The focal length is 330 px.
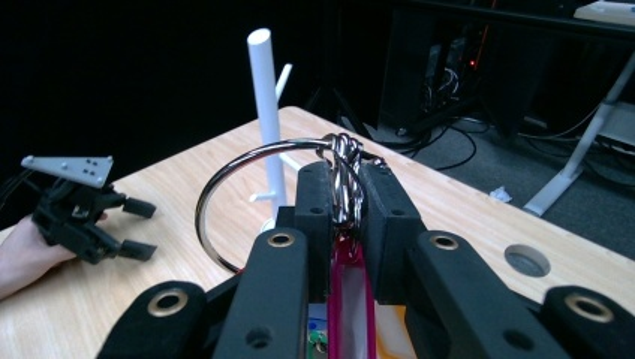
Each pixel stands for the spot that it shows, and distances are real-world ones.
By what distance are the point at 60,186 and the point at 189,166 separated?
9.16 inches

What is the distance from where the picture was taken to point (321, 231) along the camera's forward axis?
0.078 m

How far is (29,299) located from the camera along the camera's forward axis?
380mm

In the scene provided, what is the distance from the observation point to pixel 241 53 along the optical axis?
44.11 inches

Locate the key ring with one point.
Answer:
(262, 180)

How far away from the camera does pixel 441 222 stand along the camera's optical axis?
447 mm

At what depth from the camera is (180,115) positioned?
1035 millimetres

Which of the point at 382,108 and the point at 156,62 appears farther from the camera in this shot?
the point at 382,108

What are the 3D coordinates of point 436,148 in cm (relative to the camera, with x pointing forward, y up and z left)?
(171.0, 16.0, -62.9)

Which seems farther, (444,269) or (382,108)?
(382,108)

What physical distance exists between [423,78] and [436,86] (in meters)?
0.215

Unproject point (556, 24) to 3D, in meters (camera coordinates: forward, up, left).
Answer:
(0.948, 0.454, -0.702)

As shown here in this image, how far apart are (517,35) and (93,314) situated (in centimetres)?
175.8

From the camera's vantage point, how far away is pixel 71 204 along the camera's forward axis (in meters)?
0.368

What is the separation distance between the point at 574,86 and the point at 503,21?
87.1 cm

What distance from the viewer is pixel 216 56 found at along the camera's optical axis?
105.1 centimetres

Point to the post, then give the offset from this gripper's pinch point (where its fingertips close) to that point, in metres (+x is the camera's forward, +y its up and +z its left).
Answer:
(267, 118), offset (0.201, 0.065, 0.057)

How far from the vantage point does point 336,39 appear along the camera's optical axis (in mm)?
1397

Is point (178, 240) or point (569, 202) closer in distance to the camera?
point (178, 240)
